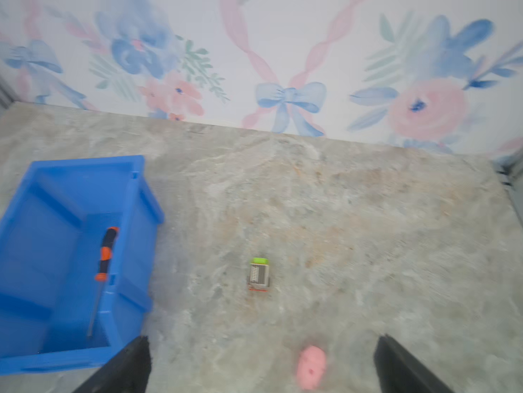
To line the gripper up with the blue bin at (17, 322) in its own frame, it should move 11.8 inches left and 6.0 inches down.
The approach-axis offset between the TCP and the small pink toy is 4.8 inches.
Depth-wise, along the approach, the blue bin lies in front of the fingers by 5.6 inches.
